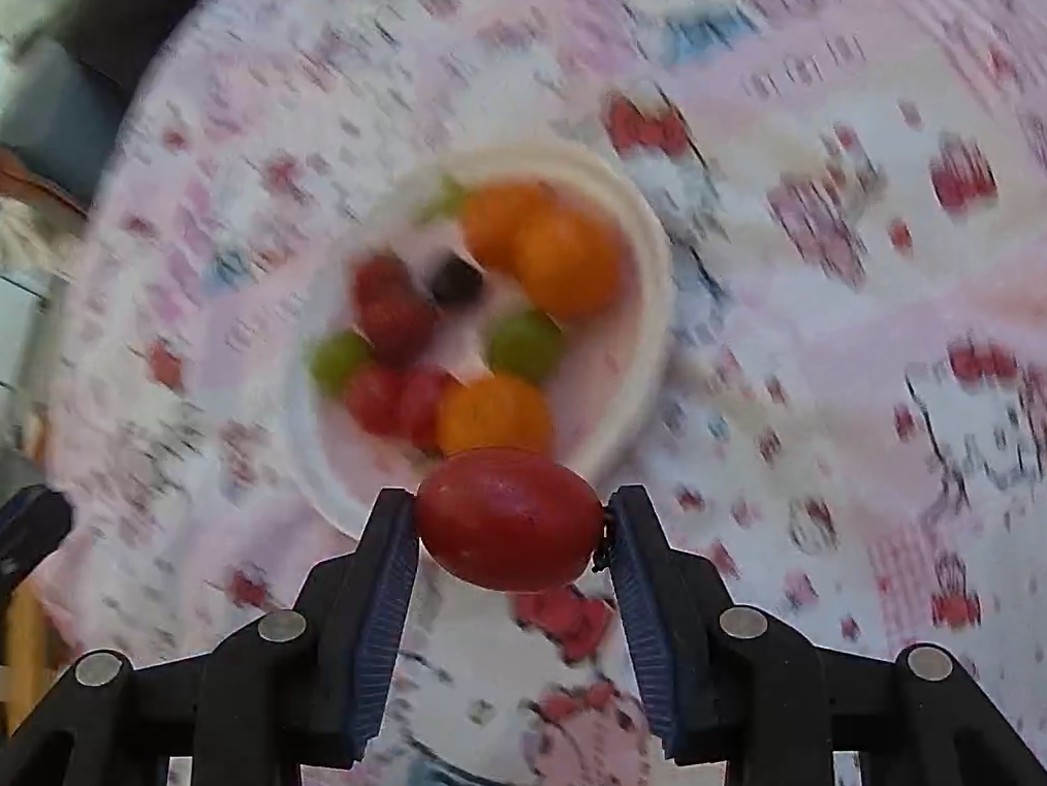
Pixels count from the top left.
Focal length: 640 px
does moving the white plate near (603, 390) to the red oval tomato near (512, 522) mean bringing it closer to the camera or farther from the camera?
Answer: closer
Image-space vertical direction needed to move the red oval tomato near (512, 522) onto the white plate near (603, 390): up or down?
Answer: up
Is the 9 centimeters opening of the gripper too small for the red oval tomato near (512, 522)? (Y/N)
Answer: N
